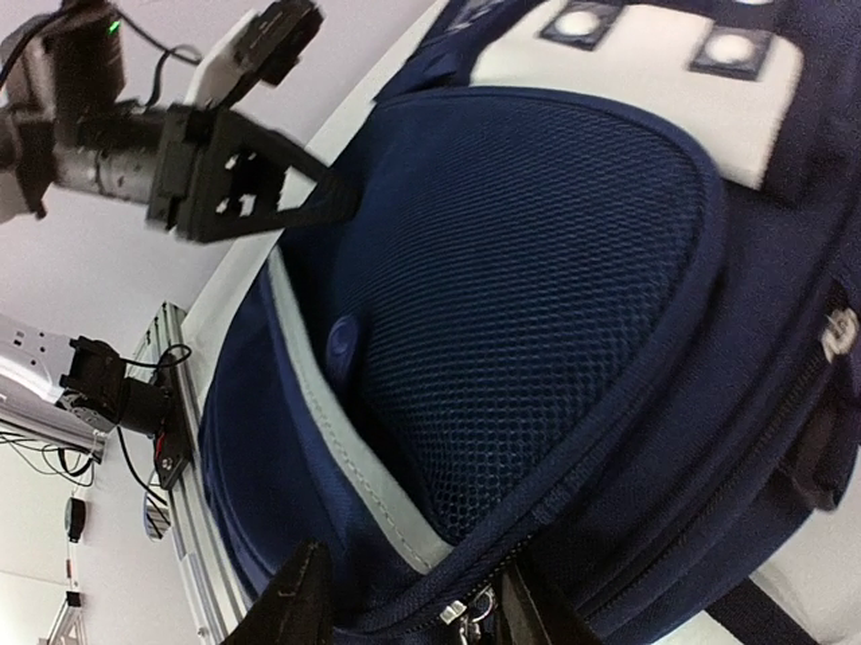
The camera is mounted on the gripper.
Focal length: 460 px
- What is the depth gap between the gripper fingertips and the dark strap @ column 751, row 617, along the approach direction only in millimeters?
- 5 millimetres
- How far past the fingertips, in the pointing direction, is the bag @ column 569, row 352 in millimeters?
- 16 millimetres
- What lateral correction lines the TCP up with the bag @ column 569, row 352 in millimeters?
- Right 28 millimetres
